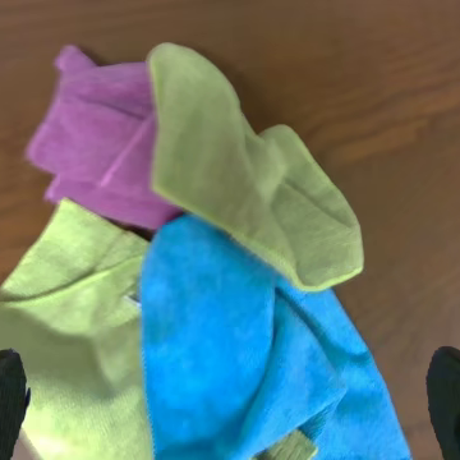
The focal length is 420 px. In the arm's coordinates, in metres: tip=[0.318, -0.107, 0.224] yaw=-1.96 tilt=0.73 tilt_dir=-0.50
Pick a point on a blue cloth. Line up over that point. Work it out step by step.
Blue cloth: at (262, 369)
Spot straight below the gripper: (192, 364)
Error right in the picture ≈ 0.045 m
Error up in the picture ≈ -0.003 m
Picture right, in the arm's axes = (cos(yaw), sin(yaw)) = (cos(-1.96), sin(-1.96)) = (-0.379, -0.925)
Picture up, in the arm's axes = (-sin(yaw), cos(yaw)) = (0.925, -0.379)
Move = error right * picture right + error up * picture up = 0.045 * (-0.379, -0.925) + (-0.003) * (0.925, -0.379) = (-0.020, -0.040) m
Goal = tip + move = (0.318, -0.107) + (-0.020, -0.040) = (0.298, -0.147) m
Length of the move = sqrt((-0.020)^2 + (-0.040)^2) = 0.045 m
Lined up before the move (within 0.02 m)? 0.045 >= 0.02, so no
